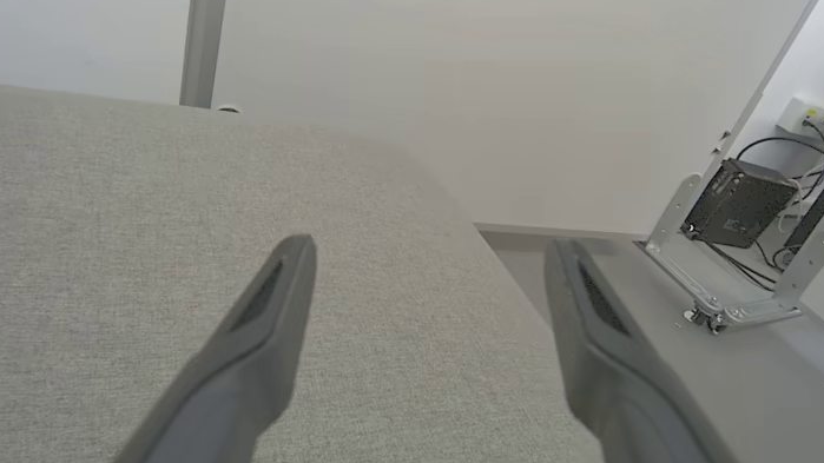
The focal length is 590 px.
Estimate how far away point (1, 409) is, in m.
0.214
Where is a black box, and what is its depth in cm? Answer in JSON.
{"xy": [746, 196], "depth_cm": 129.1}
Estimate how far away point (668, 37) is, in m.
0.880
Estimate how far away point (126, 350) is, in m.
0.253
